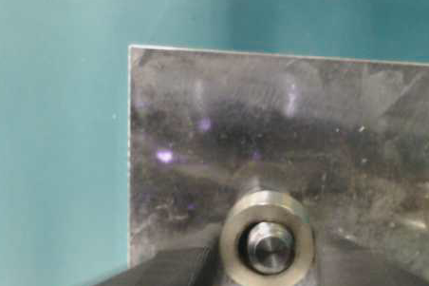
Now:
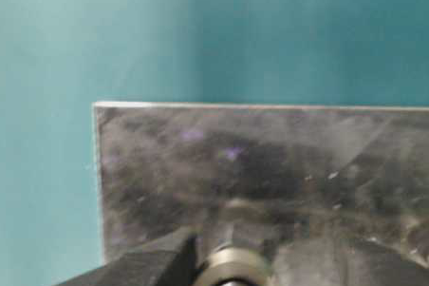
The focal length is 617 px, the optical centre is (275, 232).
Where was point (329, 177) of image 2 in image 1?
[358, 131]
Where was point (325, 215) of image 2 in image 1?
[352, 168]
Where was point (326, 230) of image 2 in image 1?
[353, 183]
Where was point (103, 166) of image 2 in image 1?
[136, 109]
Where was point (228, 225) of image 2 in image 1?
[254, 177]
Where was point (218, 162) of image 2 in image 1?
[249, 111]
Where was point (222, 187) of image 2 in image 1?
[251, 136]
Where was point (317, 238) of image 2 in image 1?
[343, 191]
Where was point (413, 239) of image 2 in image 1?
out of view
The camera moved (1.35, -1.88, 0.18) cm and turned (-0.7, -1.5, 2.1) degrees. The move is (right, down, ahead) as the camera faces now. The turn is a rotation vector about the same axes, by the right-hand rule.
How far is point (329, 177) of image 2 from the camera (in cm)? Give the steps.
Match in image 1: (358, 131)
Lens distortion: small
Without the rotation = (358, 131) rotated by (0.7, 1.5, -2.1) degrees = (371, 120)
Disparity in y = 120 - 177 = -57 px
Pixels from centre = 120 - 232 = -112 px
Depth = (focal length · move down - pixels from centre · move ahead) / disparity = (617 · (-1.88) - (-112) · 0.18) / (-57) = (-1159.96 - (-20.16)) / (-57) = -1139.8 / (-57) = 20.0 cm
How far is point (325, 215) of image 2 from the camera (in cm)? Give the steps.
Match in image 1: (352, 168)
Lens distortion: small
Without the rotation = (352, 168) rotated by (0.7, 1.5, -2.1) degrees = (366, 157)
Disparity in y = 157 - 215 = -58 px
Pixels from centre = 157 - 232 = -75 px
Depth = (focal length · move down - pixels from centre · move ahead) / disparity = (617 · (-1.88) - (-75) · 0.18) / (-58) = (-1159.96 - (-13.5)) / (-58) = -1146.46 / (-58) = 19.8 cm
